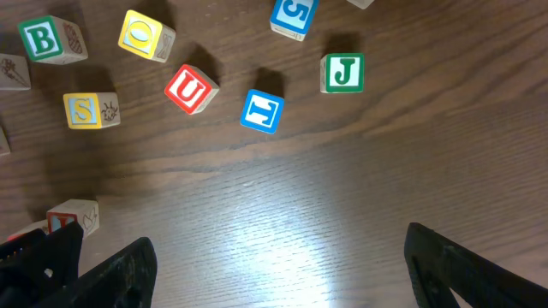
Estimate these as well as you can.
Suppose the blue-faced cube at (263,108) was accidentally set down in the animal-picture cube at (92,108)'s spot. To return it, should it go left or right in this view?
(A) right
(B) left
A
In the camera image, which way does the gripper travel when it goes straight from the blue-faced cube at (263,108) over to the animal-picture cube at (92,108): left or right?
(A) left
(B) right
A
